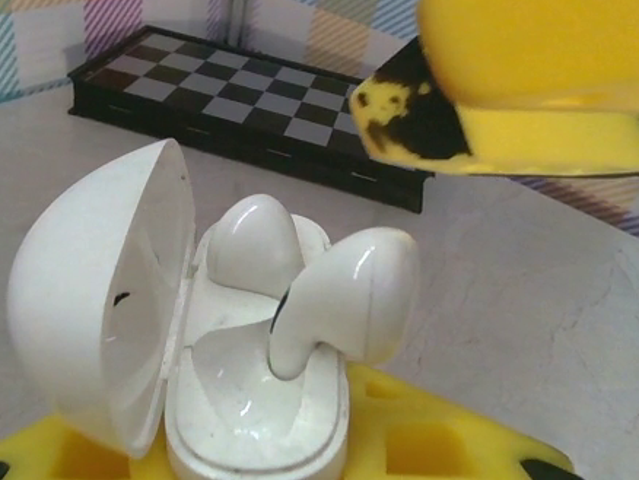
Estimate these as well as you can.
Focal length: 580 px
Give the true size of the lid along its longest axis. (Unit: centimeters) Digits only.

3.3

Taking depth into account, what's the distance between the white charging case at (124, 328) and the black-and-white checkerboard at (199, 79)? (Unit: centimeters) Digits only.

55.2

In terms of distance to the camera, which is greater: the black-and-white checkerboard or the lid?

black-and-white checkerboard

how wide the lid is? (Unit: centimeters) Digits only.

2.1

